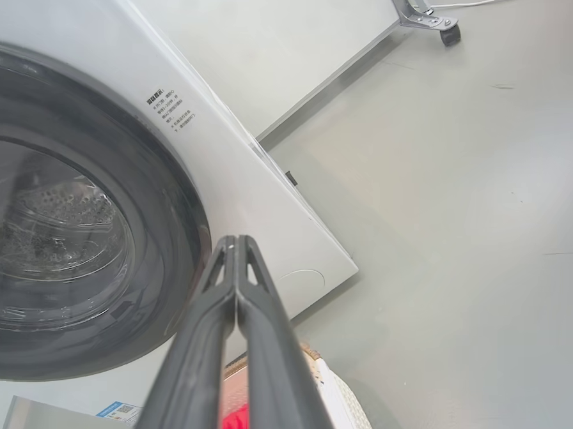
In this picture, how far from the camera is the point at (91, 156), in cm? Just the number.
33.8
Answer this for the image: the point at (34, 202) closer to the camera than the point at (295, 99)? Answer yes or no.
yes
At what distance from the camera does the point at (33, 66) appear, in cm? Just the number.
27.3
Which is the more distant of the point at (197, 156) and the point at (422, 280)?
point at (422, 280)
